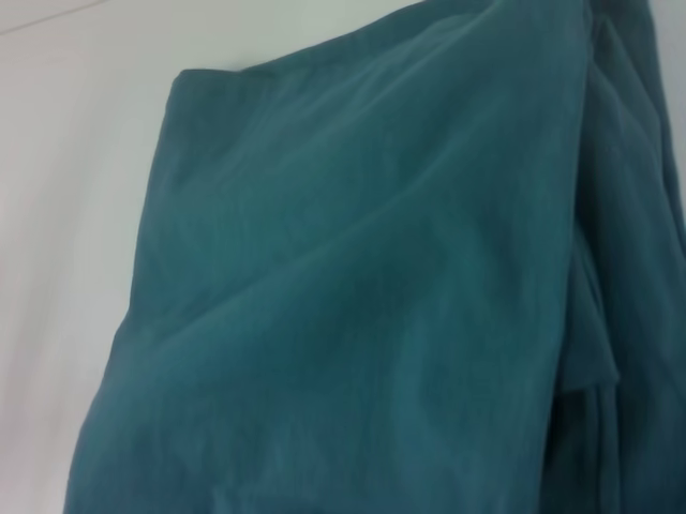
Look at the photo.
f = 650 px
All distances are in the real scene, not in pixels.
The vector from point (639, 235) to point (629, 71) has a length of sixty-seven millimetres.
Measured from the camera, point (629, 71) is two hundred fifty-four millimetres away.
In the real scene, point (72, 265) and point (40, 399) are separated by eighty-four millimetres, point to point.
The real-world distance between point (18, 463) and point (113, 141) is approximately two hundred six millimetres.
Point (24, 481) has a depth from the camera of three hundred eighty-three millimetres.
Point (113, 141) sits four hundred twenty-six millimetres from the camera.
Seen from the camera, point (72, 265) lies at a depth of four hundred fifteen millimetres.
Looking through the camera, point (18, 463) is about three hundred ninety-one millimetres away.
